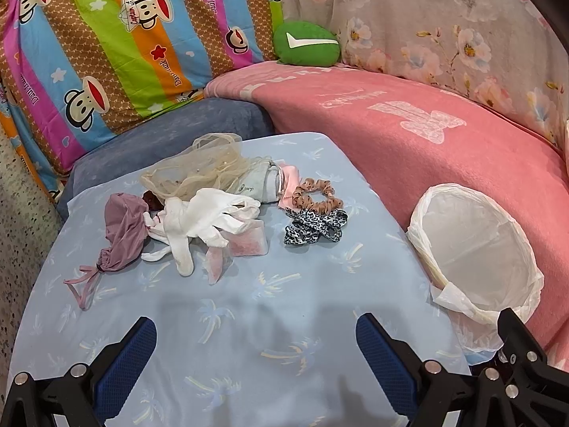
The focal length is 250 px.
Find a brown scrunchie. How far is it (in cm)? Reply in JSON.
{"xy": [302, 200], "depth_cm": 33.5}
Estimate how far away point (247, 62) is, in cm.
98.1
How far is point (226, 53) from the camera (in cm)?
88.0
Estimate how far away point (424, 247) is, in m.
0.247
